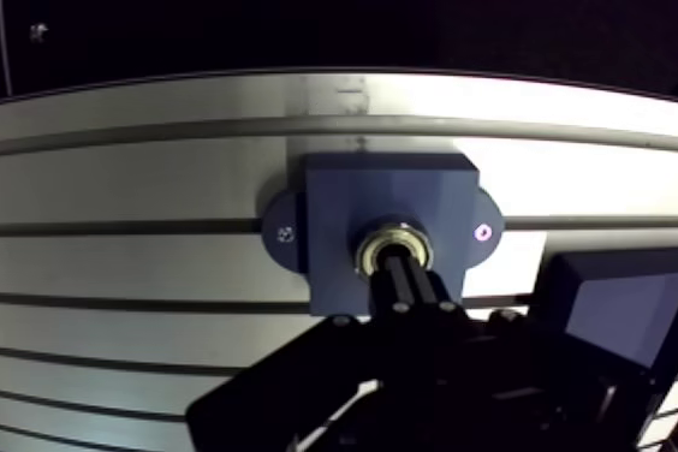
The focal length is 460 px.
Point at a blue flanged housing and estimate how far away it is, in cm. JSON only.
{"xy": [385, 186], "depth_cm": 19.3}
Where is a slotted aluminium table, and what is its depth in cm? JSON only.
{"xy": [114, 180], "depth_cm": 21.5}
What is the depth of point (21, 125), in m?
0.200
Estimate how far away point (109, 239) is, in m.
0.230
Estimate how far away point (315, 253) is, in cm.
20.6
